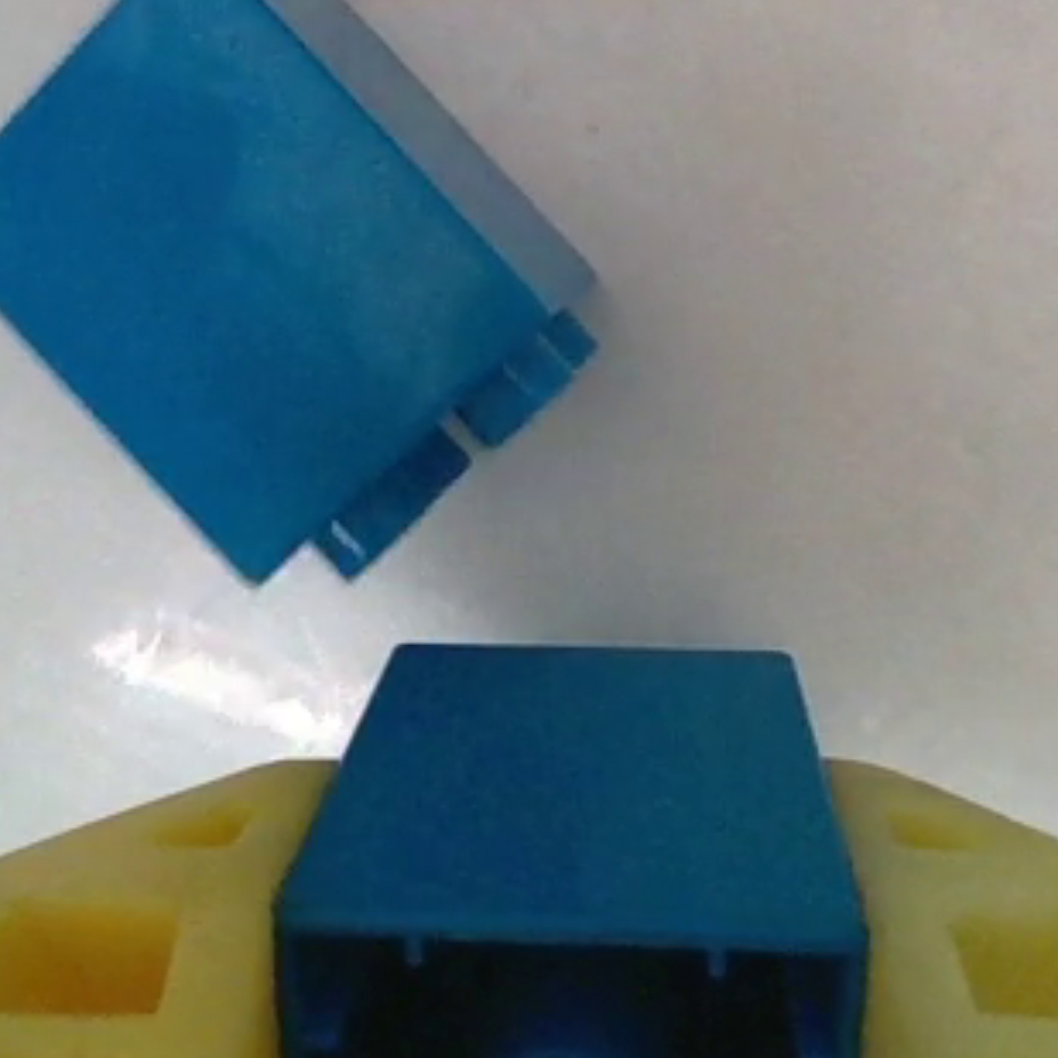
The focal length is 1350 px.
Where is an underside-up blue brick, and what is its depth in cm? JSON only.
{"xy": [576, 946], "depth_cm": 7.2}
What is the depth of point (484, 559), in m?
0.131
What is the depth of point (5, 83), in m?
0.132
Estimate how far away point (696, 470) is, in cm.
12.7
